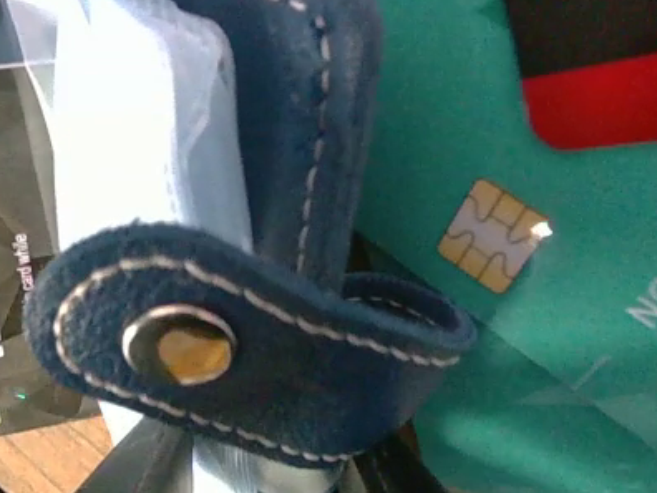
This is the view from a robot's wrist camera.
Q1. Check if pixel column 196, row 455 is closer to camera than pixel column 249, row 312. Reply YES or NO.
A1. NO

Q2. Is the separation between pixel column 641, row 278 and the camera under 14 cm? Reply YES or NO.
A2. YES

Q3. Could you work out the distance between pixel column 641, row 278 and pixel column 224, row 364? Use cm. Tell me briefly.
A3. Roughly 3.9 cm.

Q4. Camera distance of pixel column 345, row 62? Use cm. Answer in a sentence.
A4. I'd say 6.2 cm.

